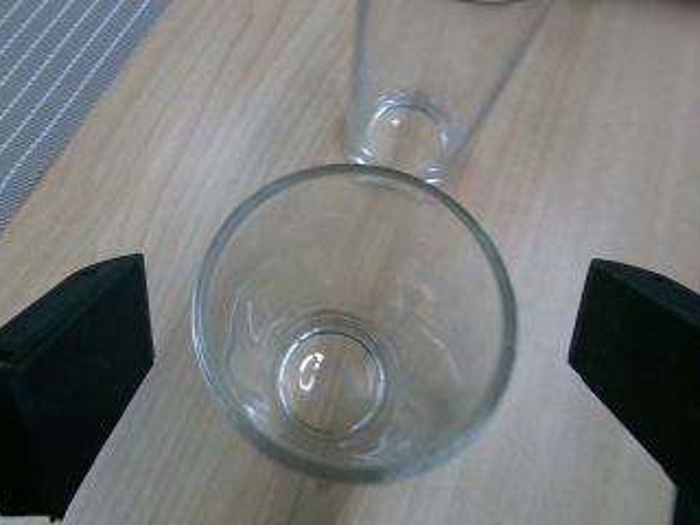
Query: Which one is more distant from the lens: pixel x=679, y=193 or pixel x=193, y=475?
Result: pixel x=679, y=193
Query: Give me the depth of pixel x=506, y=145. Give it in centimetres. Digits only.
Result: 24
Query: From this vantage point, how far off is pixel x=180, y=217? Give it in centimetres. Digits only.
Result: 21
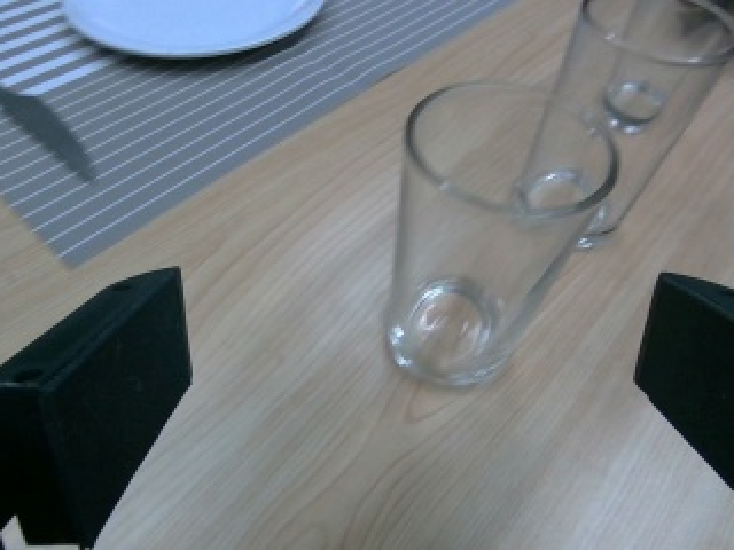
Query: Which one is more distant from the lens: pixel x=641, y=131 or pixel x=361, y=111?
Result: pixel x=361, y=111
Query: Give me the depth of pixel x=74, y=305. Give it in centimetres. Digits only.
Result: 24
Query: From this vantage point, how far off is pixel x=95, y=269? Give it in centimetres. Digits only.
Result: 25
